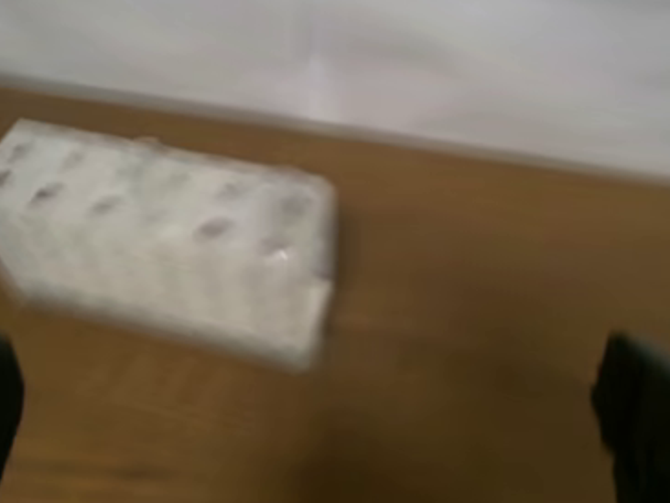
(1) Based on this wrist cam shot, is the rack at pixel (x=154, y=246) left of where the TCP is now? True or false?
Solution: True
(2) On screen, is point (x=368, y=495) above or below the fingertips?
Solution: Below
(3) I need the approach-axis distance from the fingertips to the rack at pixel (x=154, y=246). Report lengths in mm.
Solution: 158
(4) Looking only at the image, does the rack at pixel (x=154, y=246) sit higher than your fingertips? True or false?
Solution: True
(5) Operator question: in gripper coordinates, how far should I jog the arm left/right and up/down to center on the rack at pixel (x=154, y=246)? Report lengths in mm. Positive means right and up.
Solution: (-74, -84)
